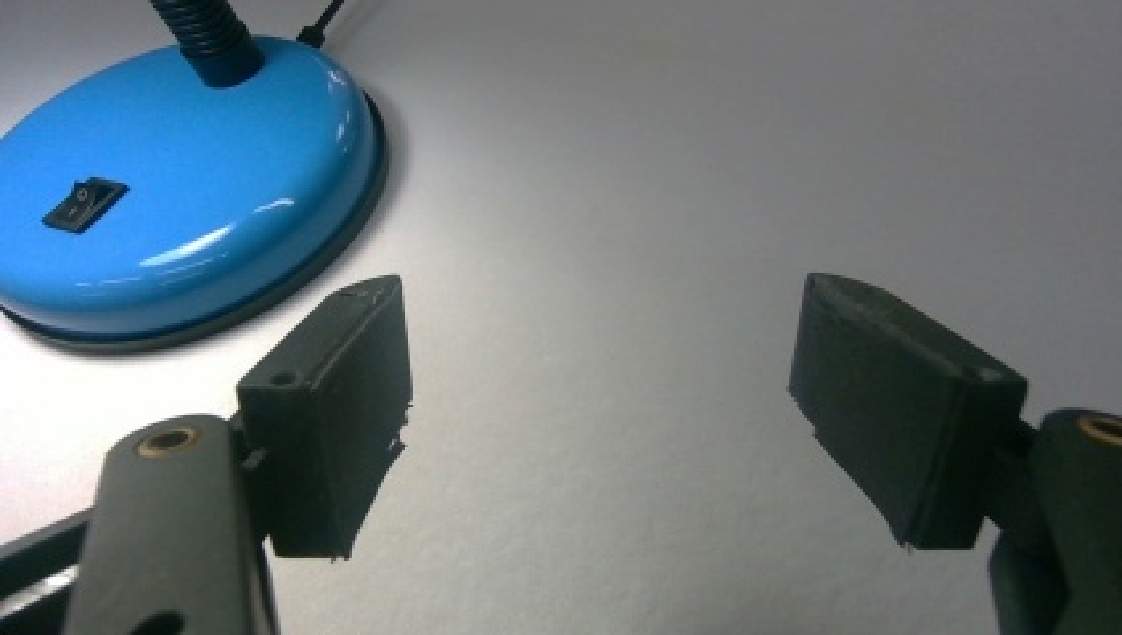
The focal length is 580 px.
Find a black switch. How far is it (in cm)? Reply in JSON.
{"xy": [99, 191], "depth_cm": 18.1}
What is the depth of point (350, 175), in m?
0.192
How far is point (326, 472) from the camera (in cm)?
6.9
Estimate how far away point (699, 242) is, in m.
0.183
